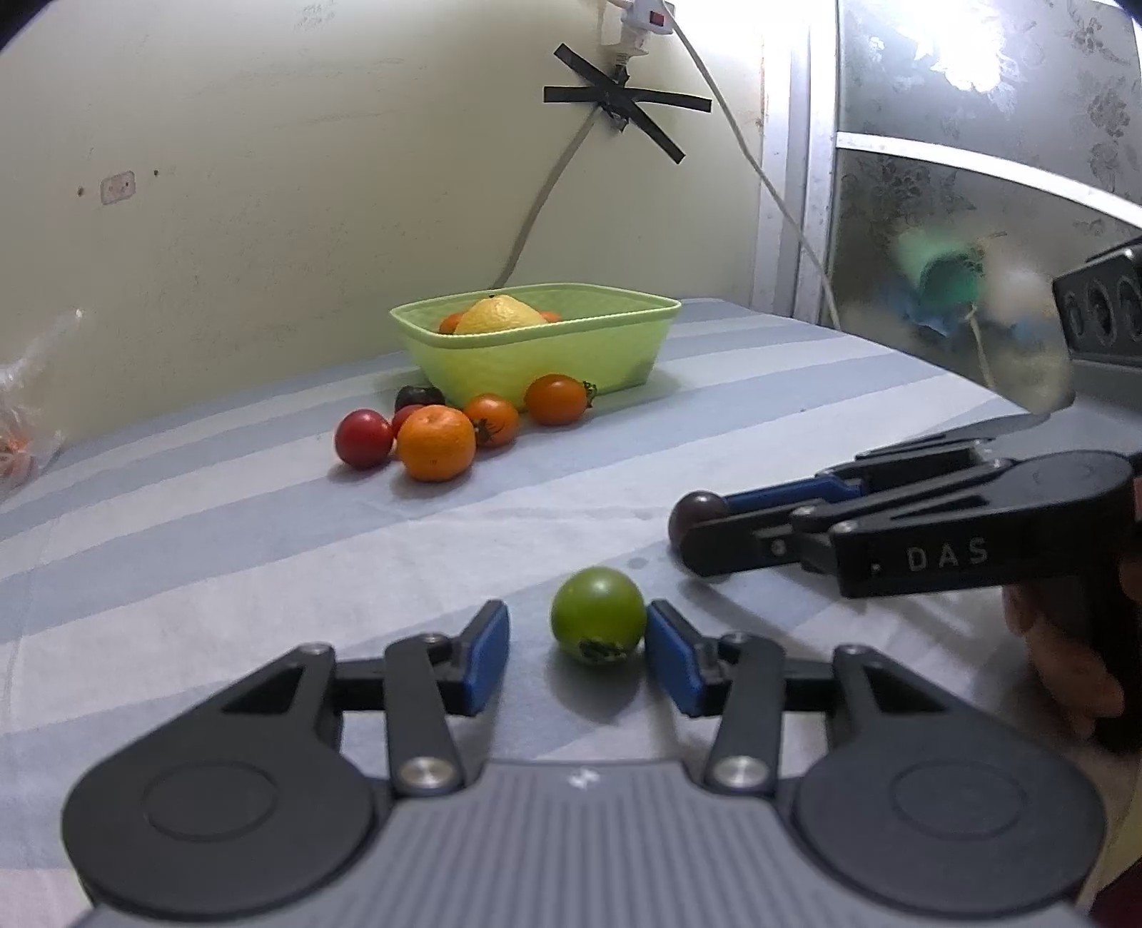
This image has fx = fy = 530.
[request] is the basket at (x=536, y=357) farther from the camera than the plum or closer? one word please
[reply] Farther.
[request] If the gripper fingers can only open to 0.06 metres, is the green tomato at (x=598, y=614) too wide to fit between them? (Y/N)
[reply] N.
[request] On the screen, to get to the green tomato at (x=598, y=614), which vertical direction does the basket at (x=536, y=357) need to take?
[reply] Down.
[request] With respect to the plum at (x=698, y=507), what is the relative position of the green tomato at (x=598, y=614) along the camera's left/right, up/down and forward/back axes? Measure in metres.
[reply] Left 0.038 metres, down 0.028 metres, back 0.049 metres.
